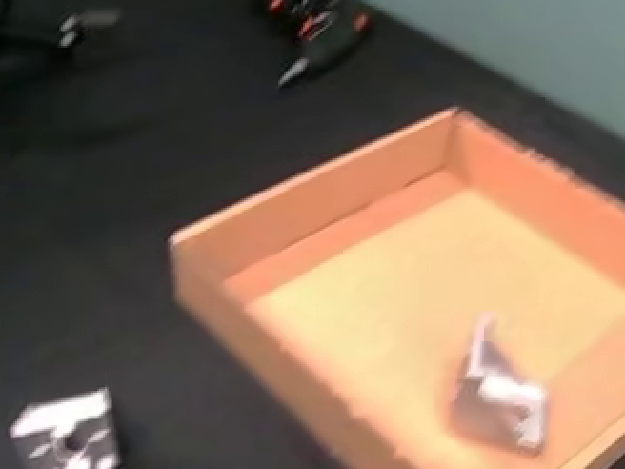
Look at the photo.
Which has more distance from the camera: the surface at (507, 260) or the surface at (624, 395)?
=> The surface at (507, 260)
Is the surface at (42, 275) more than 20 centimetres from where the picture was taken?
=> Yep
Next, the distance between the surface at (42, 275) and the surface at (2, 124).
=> 15.4 centimetres
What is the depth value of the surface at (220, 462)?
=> 30.8 centimetres
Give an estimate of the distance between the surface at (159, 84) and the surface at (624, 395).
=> 36.7 centimetres
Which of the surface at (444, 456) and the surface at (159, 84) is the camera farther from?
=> The surface at (159, 84)
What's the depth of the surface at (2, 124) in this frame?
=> 49.1 centimetres
